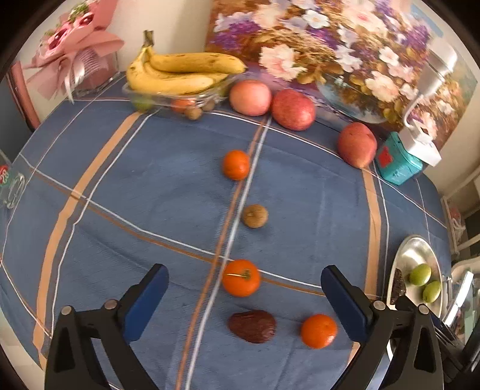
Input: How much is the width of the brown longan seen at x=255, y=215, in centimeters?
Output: Approximately 3.0 cm.
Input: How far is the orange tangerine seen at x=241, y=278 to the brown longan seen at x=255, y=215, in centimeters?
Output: Approximately 6.9 cm.
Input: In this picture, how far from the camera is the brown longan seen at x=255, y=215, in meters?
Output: It's roughly 0.194 m from the lens.
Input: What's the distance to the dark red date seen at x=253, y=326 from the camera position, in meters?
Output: Depth: 0.143 m.
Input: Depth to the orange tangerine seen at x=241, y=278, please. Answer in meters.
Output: Estimated at 0.156 m.
